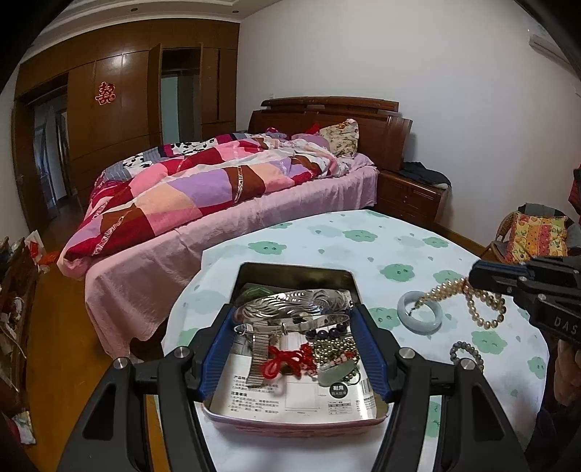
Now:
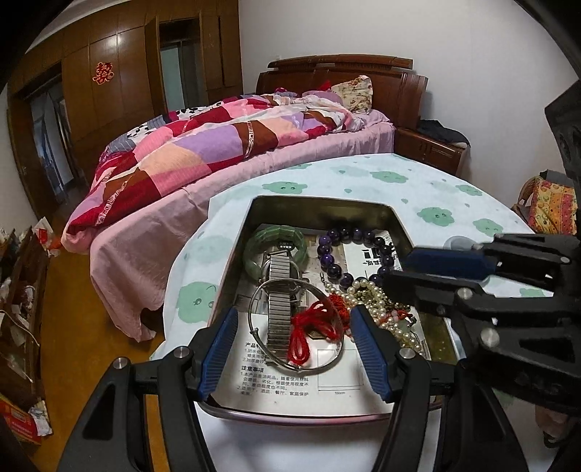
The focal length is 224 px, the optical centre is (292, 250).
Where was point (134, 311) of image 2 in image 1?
[124, 340]
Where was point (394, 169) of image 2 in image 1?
[366, 227]
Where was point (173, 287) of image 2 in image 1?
[173, 328]
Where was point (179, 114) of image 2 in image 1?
[174, 148]
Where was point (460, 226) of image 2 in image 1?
[419, 280]
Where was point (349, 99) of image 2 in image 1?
[336, 143]
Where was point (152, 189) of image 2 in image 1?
[147, 227]
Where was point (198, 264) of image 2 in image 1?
[196, 313]
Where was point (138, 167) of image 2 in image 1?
[134, 203]
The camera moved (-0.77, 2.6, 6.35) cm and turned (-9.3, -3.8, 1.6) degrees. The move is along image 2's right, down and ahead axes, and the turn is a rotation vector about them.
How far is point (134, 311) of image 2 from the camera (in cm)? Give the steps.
In image 1: (124, 340)
Lens distortion: too large to triangulate
Depth by eye ≈ 65.7 cm
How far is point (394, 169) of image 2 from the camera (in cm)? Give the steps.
In image 1: (366, 227)
Lens distortion: too large to triangulate
Depth by eye ≈ 37.8 cm
